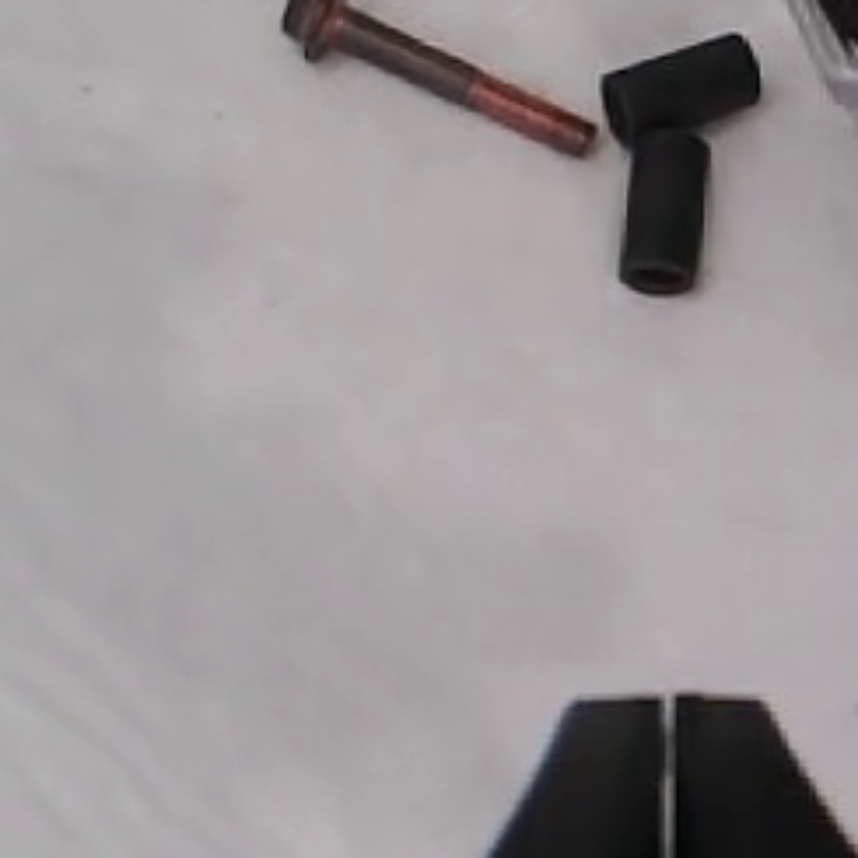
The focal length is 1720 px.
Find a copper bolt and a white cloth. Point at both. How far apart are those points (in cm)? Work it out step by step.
Copper bolt: at (323, 22), depth ≈ 38.2 cm
White cloth: at (113, 457), depth ≈ 35.3 cm
Gap in the image plane ≈ 10.1 cm
Depth gap = 38.2 - 35.3 = 2.9 cm
Straight-line distance = √(gap in the image plane² + depth gap²) = √(10.1² + 2.9²) = 10.5 cm
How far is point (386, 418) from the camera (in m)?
0.36
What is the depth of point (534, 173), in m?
0.39
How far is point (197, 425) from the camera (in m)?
0.36
